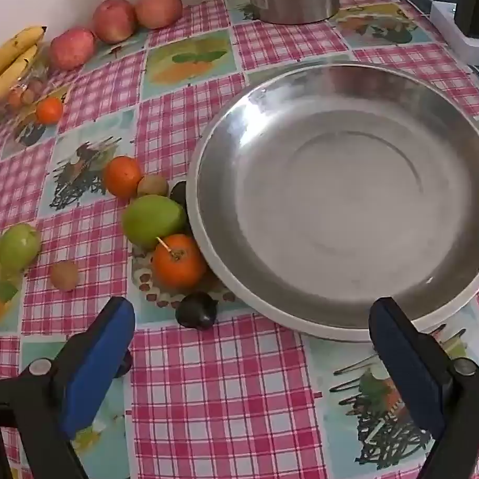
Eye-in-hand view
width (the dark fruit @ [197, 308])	2.6 cm.
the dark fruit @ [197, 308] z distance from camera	19.2 cm.
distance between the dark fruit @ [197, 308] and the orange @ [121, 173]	12.8 cm.
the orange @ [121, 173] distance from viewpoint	24.6 cm.
